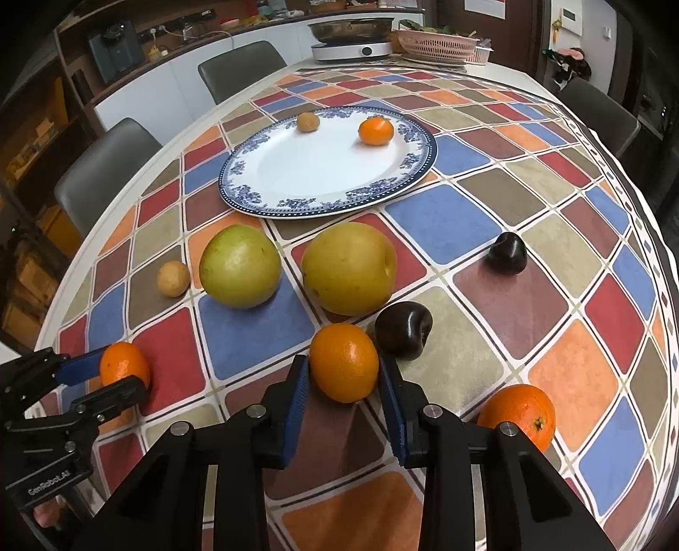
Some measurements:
[request] Give me the range from the camera to point (412,146).
(A) 0.675 m (B) 0.461 m (C) 0.314 m (D) 0.215 m
[reply] D
[request] Give me the range from the camera to point (551,410).
(A) 0.079 m (B) 0.116 m (C) 0.172 m (D) 0.054 m
[reply] A
[request] Give me the range from the camera to point (488,123).
(A) 0.260 m (B) 0.176 m
[reply] A
[request] Give me the range from the camera to point (524,172).
(A) 0.201 m (B) 0.093 m (C) 0.436 m
[reply] A
